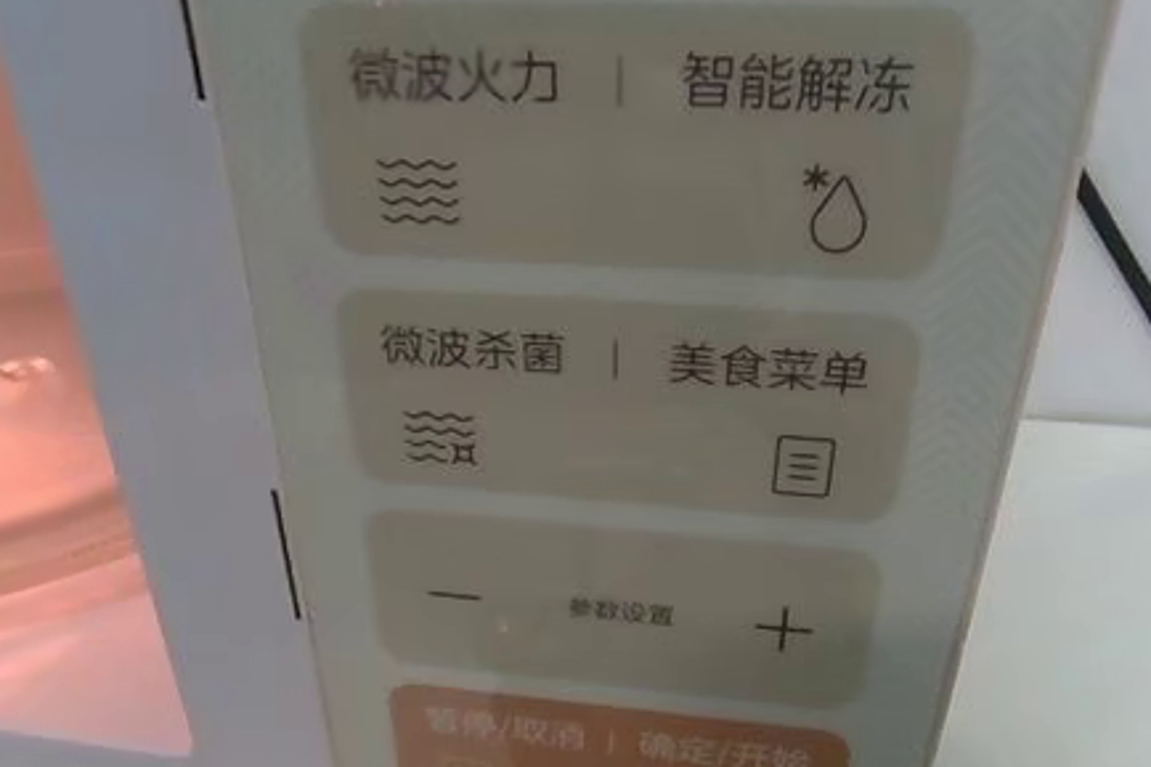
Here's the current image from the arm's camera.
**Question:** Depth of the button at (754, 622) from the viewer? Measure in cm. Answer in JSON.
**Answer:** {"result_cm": 12.0}

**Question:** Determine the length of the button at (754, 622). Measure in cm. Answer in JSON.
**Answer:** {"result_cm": 5.8}

